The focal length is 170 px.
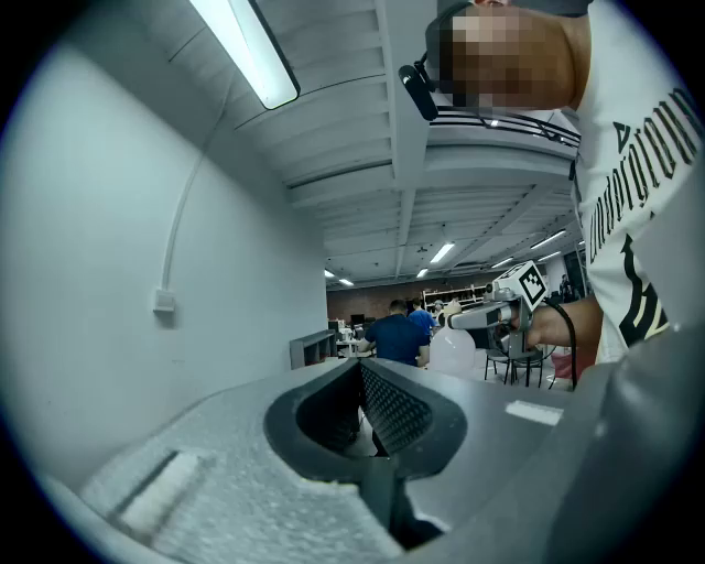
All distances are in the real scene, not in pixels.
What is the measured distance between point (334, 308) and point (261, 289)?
396.3cm

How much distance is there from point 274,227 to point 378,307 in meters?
3.939

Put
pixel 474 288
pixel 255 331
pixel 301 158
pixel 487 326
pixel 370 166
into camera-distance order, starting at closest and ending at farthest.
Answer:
pixel 487 326 < pixel 255 331 < pixel 301 158 < pixel 370 166 < pixel 474 288

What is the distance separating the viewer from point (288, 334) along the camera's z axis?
1.435 metres

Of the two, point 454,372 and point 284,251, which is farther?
point 284,251

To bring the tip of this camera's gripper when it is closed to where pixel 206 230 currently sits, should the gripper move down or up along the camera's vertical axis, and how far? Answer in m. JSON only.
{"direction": "up", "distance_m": 0.331}

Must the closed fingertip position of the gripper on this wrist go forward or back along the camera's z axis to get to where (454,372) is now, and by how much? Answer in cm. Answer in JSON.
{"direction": "forward", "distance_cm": 11.2}

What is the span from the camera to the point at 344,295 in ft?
16.656

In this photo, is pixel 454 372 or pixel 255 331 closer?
pixel 454 372

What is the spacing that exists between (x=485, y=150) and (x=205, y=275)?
2467 mm

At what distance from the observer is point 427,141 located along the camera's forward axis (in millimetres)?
1208

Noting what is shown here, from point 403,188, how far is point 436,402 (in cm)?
180.3

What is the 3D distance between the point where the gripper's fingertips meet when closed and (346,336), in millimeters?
4646

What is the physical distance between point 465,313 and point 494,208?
3248mm

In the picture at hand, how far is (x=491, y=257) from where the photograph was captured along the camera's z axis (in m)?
4.352

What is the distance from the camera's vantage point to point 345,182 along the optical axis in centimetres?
157.5

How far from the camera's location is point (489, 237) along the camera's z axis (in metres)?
3.047

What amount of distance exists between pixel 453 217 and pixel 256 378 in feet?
11.128

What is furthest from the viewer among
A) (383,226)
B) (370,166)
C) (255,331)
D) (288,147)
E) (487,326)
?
(383,226)

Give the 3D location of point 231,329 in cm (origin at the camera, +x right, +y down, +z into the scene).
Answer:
(-74.7, 30.8, 85.9)

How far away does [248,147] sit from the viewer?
1033 mm

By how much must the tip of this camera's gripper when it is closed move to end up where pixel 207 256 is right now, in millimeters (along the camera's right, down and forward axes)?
(-827, -184, 639)

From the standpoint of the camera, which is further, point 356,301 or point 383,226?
point 356,301

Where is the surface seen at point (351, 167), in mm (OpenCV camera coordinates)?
(-26, -1150, 1528)

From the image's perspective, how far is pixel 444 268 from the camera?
446.9 centimetres

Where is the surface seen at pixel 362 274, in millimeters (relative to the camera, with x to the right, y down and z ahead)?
(244, -134, 4752)

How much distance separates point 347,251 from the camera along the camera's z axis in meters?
3.948
